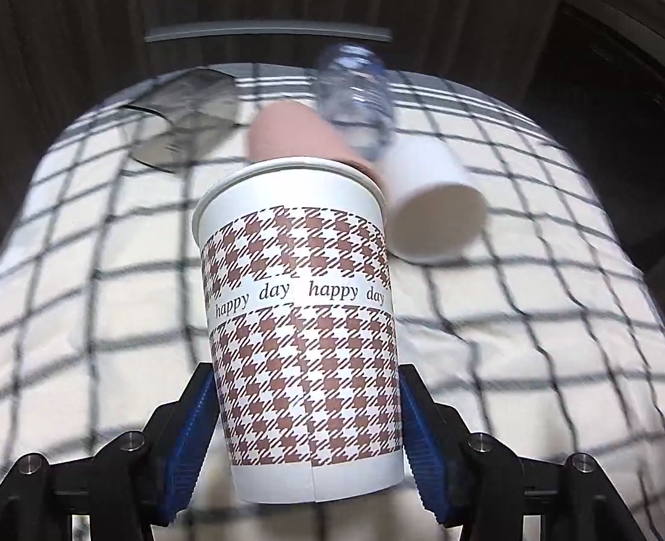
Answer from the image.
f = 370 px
Compute the depth difference, the point at <546, 97> minus the point at <94, 29>. Answer in centimeters.
15 cm

Check: the point at <402, 94> nearer than 20 cm to camera?
no

Estimate depth: the point at <277, 282>. Answer in centimeters.
9 cm

I want to know how far the point at <602, 150> is from the camera. Answer in centimeters.
60 cm

Camera-to-point at <423, 258> range in centimeters?
24 cm

What's the range from the camera to the point at <189, 292> in centimeters?
21 cm

